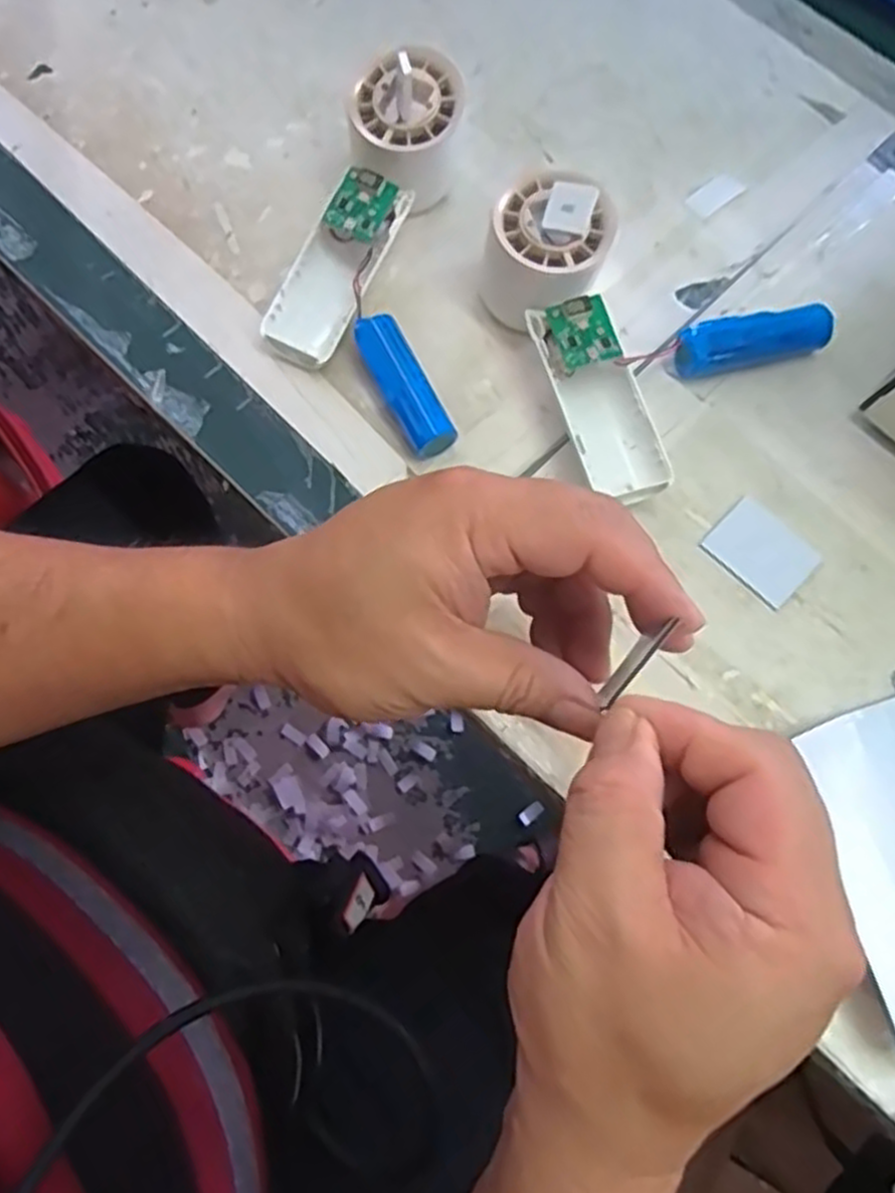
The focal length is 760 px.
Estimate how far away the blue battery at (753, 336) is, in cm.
37.9
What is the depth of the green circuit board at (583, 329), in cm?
35.1
